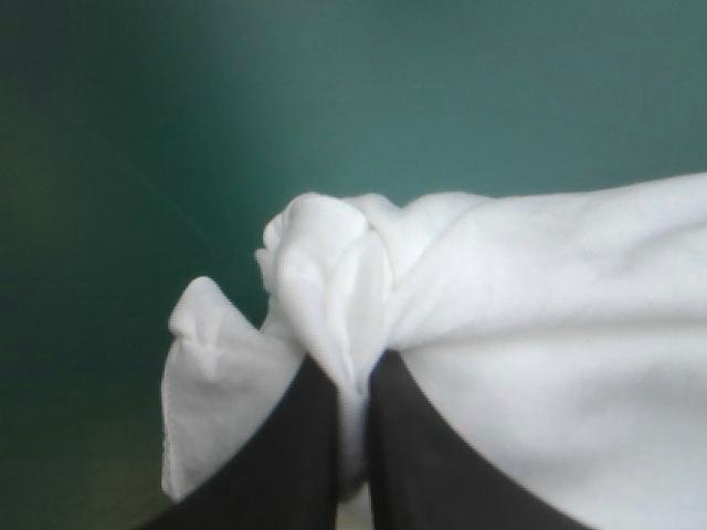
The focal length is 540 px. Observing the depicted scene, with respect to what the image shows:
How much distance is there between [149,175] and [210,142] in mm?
28

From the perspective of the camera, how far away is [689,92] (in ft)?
0.745

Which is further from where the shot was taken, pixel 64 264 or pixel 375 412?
pixel 64 264

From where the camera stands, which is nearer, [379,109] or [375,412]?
[375,412]

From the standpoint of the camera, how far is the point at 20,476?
0.210 meters

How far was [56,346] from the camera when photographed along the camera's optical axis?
21.8cm

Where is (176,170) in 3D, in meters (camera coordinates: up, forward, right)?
(0.028, 0.229, -0.072)

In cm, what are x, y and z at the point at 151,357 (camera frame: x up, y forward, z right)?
(-4.7, 21.6, -7.7)

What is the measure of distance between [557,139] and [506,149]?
0.069ft

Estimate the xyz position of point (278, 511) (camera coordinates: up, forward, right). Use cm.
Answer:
(-3.1, 6.1, -0.8)

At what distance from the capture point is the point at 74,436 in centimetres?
21.2

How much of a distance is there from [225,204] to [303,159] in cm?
3.7

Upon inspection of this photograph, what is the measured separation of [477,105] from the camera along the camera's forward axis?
0.229 meters

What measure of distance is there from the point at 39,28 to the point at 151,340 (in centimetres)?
14.7

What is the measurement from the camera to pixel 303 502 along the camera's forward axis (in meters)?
0.064

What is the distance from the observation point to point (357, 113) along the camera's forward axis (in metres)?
0.230

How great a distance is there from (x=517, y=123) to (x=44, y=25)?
0.684 ft

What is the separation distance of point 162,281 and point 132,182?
4.4 centimetres

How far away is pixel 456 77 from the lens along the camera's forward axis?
0.232 metres

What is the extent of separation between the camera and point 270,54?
23.6cm
